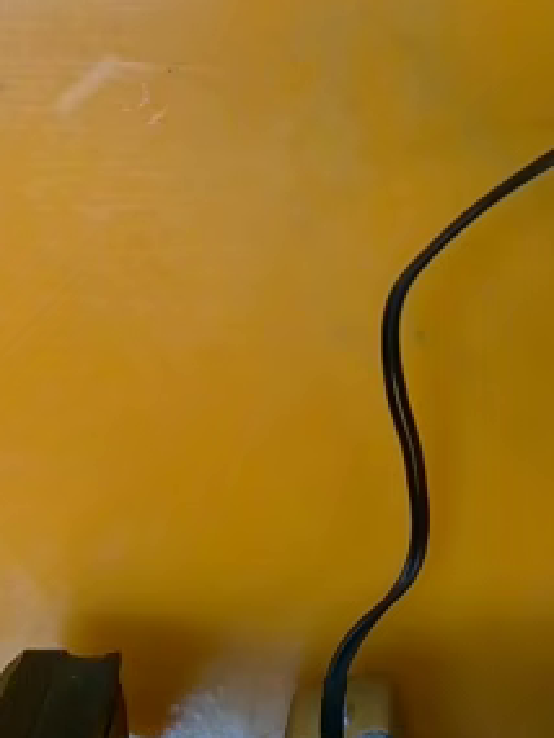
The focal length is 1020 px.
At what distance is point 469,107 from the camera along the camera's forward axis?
9.2cm

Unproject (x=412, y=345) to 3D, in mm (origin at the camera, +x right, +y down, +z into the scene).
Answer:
(13, -2, 100)

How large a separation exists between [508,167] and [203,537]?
4.9cm

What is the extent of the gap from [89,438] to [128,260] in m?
0.019

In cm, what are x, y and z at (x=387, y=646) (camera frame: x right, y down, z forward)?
(1.2, 2.8, 11.1)

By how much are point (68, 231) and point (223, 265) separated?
16 millimetres

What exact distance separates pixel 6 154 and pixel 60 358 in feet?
0.069

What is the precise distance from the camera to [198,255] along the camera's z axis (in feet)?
0.328

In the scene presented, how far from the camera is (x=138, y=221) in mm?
100

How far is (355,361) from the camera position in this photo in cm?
10.2

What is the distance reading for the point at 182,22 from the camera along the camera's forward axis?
0.093 meters

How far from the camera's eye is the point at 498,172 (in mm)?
94

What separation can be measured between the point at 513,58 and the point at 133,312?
0.146ft

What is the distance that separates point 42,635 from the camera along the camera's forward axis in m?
0.115

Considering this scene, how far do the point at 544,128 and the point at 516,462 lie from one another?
0.110 ft

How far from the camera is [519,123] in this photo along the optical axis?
92mm

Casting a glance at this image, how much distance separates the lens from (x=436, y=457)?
0.104 metres

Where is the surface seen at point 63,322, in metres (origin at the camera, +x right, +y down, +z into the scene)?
(-0.021, -0.005, 0.104)
